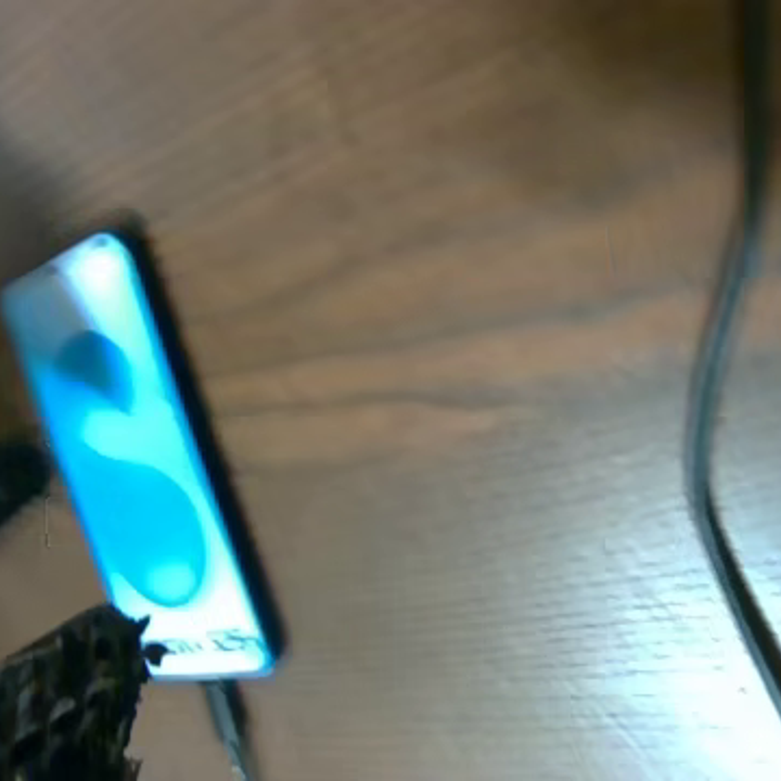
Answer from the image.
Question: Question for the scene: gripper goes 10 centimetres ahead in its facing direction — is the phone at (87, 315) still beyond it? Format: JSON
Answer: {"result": true}

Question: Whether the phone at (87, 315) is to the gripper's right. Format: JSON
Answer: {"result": false}

